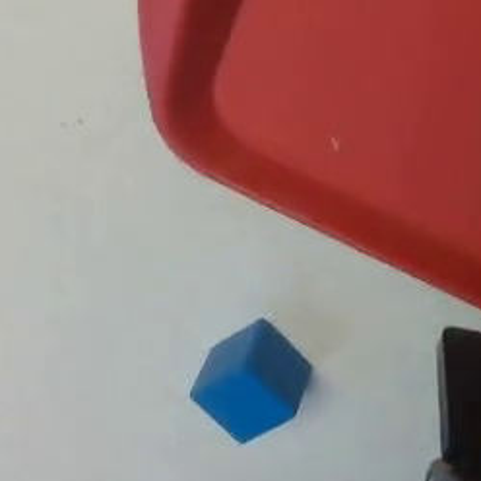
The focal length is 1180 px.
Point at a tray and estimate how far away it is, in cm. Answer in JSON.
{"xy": [425, 57], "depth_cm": 36.7}
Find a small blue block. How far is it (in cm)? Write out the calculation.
Location: (251, 381)
Endpoints: (215, 419), (290, 344)
Size in the image = √((290 - 215)² + (419 - 344)²) = 106 px
Real size ≈ 3.9 cm
Depth = focal length × real size / size in the image = 1180 × 3.9 / 106 = 43.4 cm
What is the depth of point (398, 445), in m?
0.47
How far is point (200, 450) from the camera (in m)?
0.48
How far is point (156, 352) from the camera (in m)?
0.46
